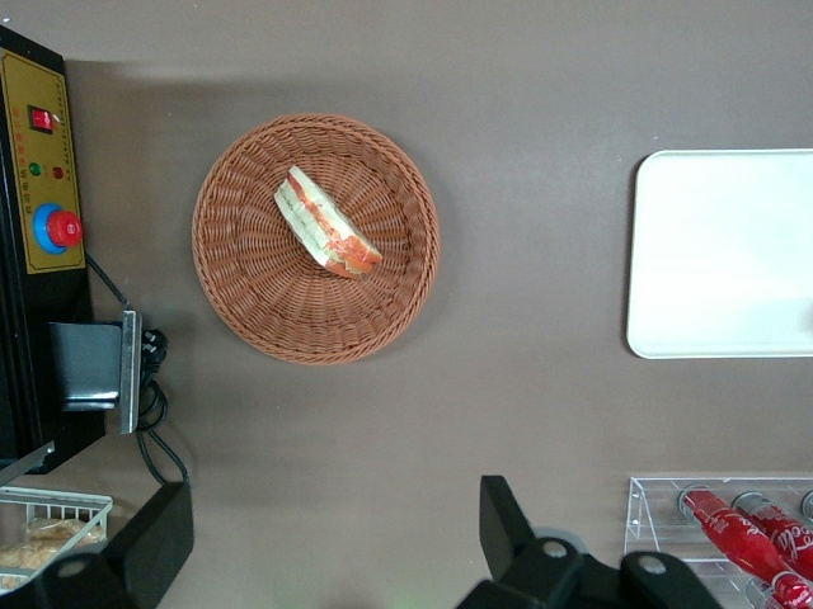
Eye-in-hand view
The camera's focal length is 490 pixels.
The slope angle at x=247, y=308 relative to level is 52°.
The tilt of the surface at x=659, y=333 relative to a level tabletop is 0°.
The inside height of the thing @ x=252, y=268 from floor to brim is 4 cm.
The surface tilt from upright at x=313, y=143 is 37°.
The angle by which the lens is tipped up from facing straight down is 9°.
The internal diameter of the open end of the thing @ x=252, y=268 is 27 cm.
